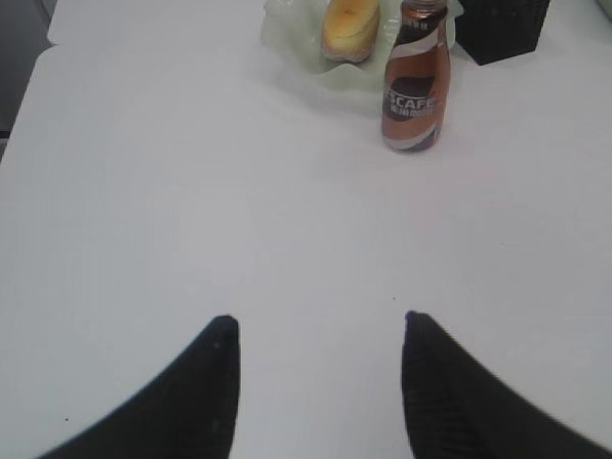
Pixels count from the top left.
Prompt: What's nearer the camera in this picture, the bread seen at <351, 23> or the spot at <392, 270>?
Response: The spot at <392, 270>, I think.

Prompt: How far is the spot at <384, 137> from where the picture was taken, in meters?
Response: 0.485 m, roughly.

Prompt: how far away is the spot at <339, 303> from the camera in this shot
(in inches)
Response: 15.6 in.

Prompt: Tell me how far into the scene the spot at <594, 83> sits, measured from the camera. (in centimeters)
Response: About 52.9 cm from the camera.

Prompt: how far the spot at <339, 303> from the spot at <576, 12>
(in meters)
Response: They're about 0.487 m apart.

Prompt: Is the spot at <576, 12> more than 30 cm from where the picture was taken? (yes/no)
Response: Yes.

